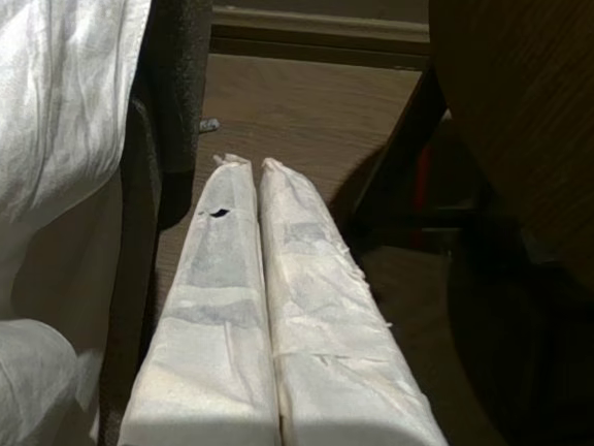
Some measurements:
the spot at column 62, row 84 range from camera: 8.1 in
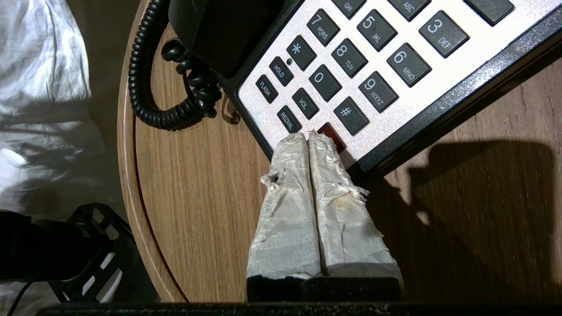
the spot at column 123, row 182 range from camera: 10.5 in
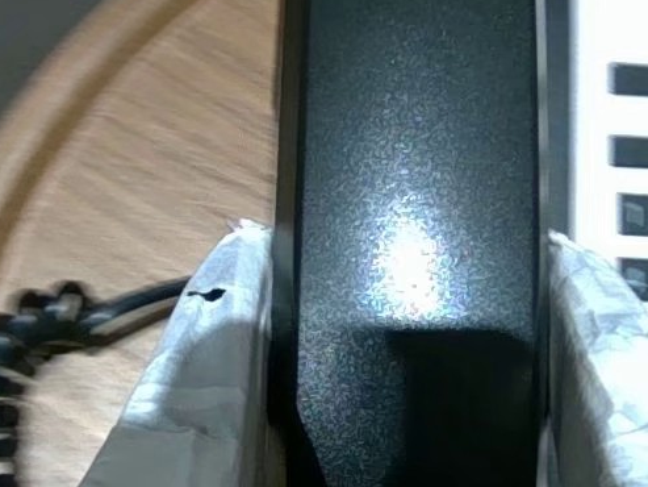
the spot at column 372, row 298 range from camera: 3.9 in
